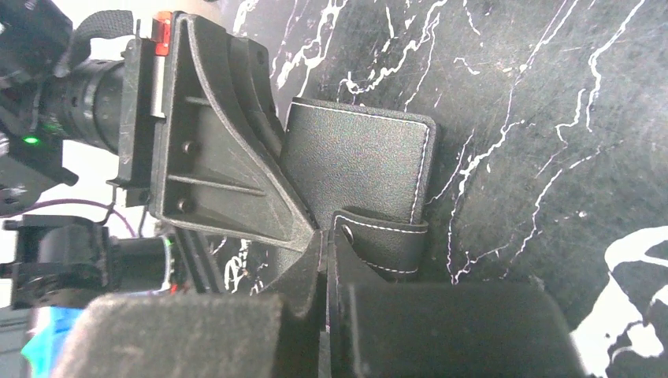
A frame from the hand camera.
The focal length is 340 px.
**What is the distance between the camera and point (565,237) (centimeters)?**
10.6 cm

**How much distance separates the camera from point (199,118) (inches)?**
6.6 in

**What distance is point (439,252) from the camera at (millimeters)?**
140 mm

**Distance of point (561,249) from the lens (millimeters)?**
107 mm

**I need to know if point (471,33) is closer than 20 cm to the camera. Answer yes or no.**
yes

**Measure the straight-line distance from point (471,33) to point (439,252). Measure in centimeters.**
8.8 cm

